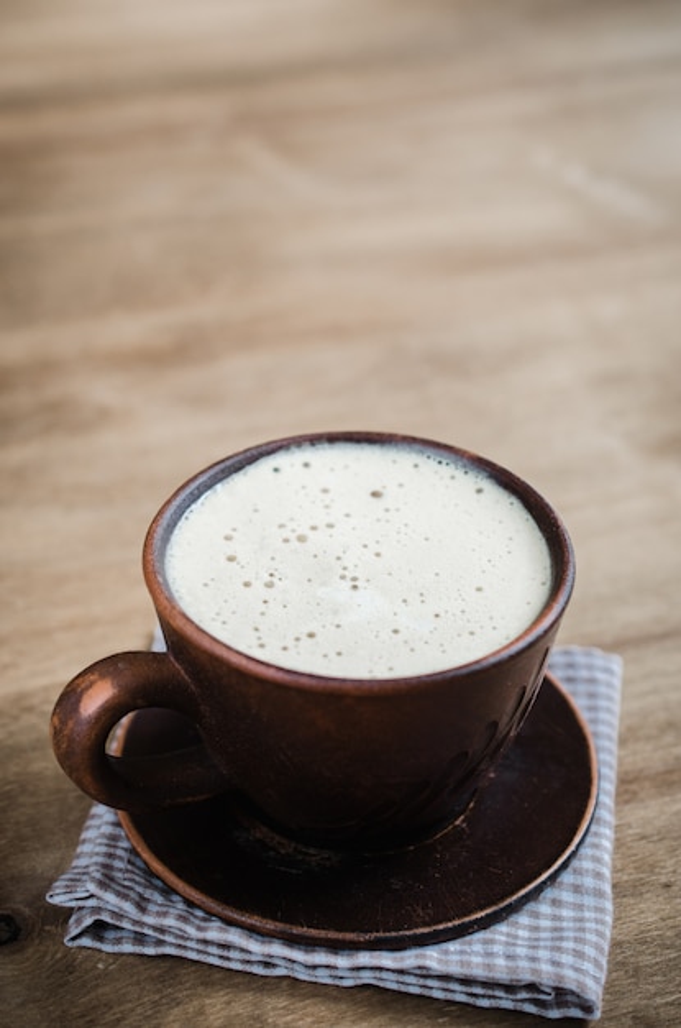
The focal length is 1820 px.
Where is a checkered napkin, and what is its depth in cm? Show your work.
Pixel: (457, 968)
Opposite edges: (68, 933), (609, 889)
Span in the image = √((609 - 68)² + (933 - 889)²) = 543 px
Actual span ≈ 13.6 cm
Distance = focal length · actual span / span in the image = 1820 · 13.6 / 543 = 45.6 cm
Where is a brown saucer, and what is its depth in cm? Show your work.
Pixel: (383, 882)
Opposite edges: (156, 872), (589, 820)
Span in the image = √((589 - 156)² + (872 - 820)²) = 436 px
Actual span ≈ 11.2 cm
Distance = focal length · actual span / span in the image = 1820 · 11.2 / 436 = 46.8 cm
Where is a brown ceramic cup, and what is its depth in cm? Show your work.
Pixel: (312, 718)
Opposite edges: (56, 733), (539, 683)
Span in the image = √((539 - 56)² + (733 - 683)²) = 486 px
Actual span ≈ 12.0 cm
Distance = focal length · actual span / span in the image = 1820 · 12.0 / 486 = 44.9 cm
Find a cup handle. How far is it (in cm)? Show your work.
Pixel: (104, 715)
Opposite edges: (81, 672), (182, 802)
Span in the image = √((182 - 81)² + (802 - 672)²) = 165 px
Actual span ≈ 4.1 cm
Distance = focal length · actual span / span in the image = 1820 · 4.1 / 165 = 45.2 cm
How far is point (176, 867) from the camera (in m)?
0.466
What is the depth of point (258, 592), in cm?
46.8
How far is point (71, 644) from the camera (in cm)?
57.0
